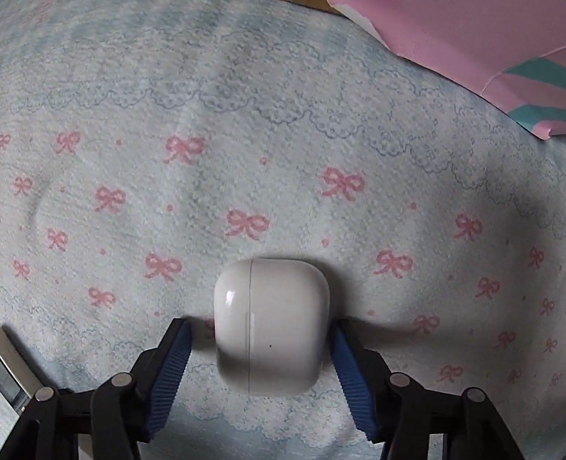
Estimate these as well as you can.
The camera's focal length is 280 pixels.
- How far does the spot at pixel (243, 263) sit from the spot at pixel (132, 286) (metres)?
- 0.052 m
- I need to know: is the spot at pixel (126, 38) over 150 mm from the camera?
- no
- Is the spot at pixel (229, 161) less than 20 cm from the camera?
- yes
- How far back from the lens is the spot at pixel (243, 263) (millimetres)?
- 98 mm
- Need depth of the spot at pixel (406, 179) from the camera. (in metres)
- 0.100 m
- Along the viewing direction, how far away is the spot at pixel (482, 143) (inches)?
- 3.9 in
